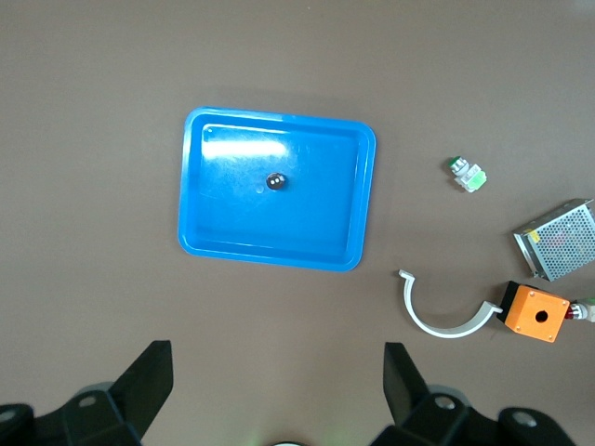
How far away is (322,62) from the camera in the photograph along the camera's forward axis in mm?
630

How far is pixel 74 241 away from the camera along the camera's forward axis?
0.690 meters

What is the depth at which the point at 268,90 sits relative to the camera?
0.640 metres

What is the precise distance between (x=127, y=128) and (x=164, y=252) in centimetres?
23.7

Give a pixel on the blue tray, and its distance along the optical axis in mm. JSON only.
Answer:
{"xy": [215, 224], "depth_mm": 674}

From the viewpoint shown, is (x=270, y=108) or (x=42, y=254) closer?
(x=270, y=108)

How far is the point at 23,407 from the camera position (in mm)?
102

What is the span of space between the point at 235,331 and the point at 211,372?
0.330ft

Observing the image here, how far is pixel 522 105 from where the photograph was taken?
24.64 inches

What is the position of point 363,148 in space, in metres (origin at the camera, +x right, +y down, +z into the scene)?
(0.109, -0.138, 0.631)

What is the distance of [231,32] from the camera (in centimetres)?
62.9

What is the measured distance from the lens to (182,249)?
2.242 ft

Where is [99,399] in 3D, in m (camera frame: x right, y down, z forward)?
(-0.060, 0.051, 0.106)

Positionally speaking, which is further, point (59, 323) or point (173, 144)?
point (59, 323)

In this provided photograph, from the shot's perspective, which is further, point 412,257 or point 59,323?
point 59,323

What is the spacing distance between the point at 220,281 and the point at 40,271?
0.359 meters

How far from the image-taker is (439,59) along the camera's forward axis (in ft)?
2.039

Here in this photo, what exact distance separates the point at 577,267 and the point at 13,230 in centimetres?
104.7
